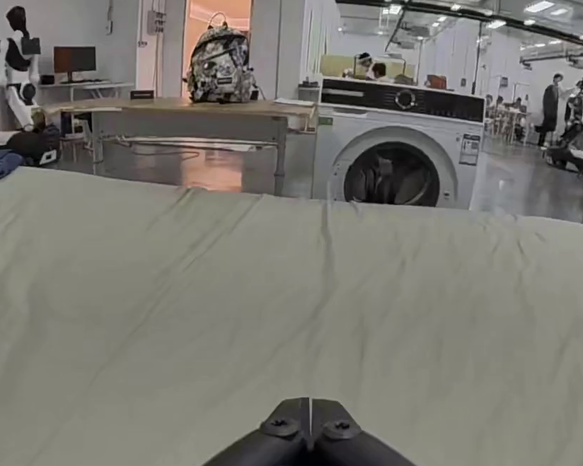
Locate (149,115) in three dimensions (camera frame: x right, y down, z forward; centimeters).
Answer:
(-48.9, -40.0, 129.1)

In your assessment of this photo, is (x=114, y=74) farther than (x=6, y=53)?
Yes

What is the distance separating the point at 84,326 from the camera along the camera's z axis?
15.38 inches

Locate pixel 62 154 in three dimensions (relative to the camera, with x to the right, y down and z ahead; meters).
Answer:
(-2.494, -0.840, 3.882)

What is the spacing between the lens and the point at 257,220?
72.9 cm

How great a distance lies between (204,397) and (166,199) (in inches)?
22.59

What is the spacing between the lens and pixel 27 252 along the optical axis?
531 millimetres

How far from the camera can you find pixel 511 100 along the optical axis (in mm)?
6336

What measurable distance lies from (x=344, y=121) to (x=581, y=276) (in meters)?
0.941

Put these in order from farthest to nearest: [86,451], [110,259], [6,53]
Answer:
[6,53] > [110,259] > [86,451]

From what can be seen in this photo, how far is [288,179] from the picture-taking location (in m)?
1.510

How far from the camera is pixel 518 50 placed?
608.5 cm

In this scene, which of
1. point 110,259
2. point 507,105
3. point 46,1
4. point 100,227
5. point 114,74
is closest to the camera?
point 110,259

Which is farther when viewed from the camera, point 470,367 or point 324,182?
point 324,182

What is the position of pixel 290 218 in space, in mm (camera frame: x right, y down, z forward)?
(-2, -28, 748)

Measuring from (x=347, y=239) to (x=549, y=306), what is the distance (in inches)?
13.17

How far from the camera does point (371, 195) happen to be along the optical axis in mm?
1523

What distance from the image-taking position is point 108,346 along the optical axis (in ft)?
1.206

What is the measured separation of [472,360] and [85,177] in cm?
97.3

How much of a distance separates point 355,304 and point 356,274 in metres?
0.079

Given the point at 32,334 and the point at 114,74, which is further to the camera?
the point at 114,74

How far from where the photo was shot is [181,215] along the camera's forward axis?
73.0 centimetres

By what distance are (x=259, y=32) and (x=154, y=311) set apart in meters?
6.237
